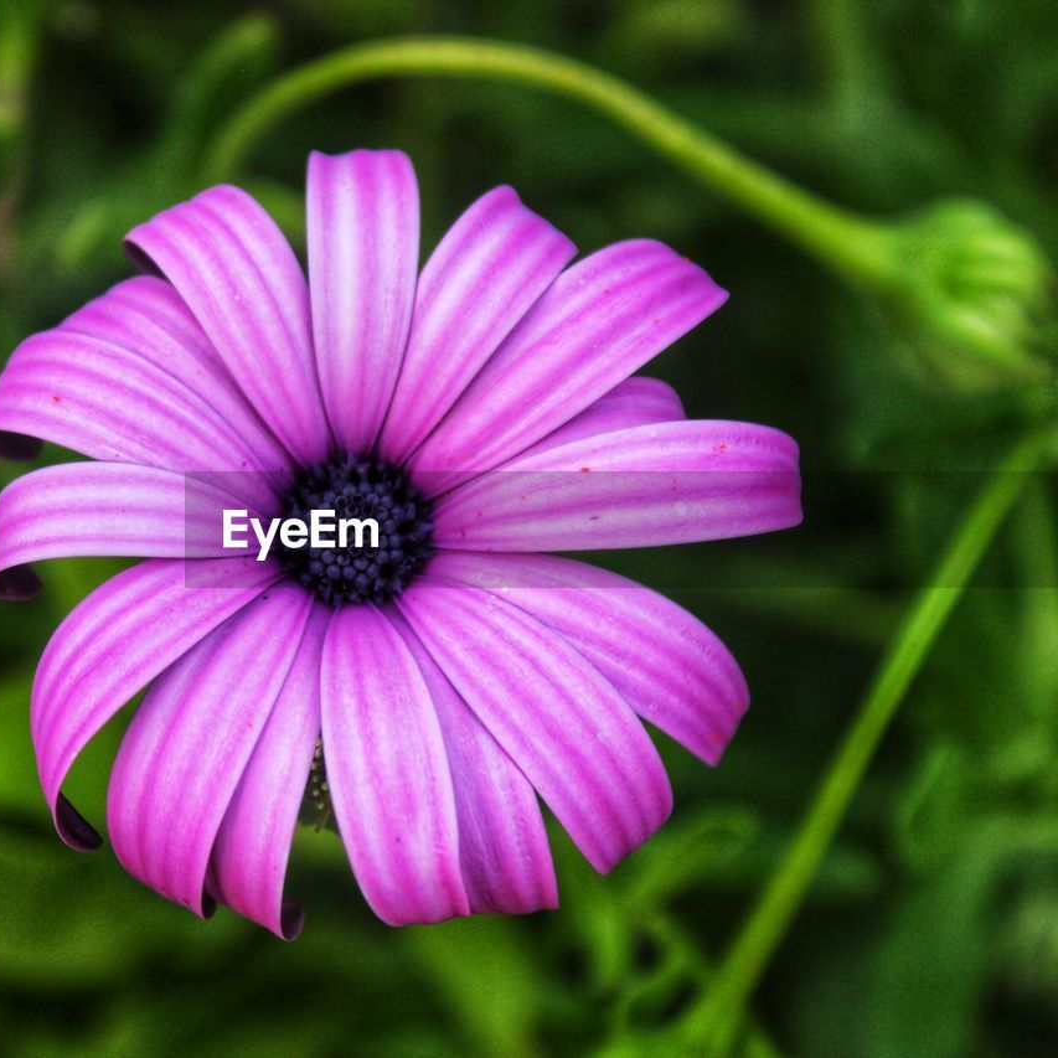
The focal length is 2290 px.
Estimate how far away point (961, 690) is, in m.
0.24
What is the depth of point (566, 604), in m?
0.17
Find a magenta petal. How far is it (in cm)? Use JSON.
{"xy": [631, 490], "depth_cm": 17.1}
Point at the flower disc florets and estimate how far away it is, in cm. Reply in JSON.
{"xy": [359, 556], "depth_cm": 18.0}
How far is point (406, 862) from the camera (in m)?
0.16
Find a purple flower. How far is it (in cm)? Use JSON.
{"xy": [407, 615], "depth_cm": 17.6}
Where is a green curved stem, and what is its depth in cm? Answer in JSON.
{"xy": [597, 94], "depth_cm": 22.4}
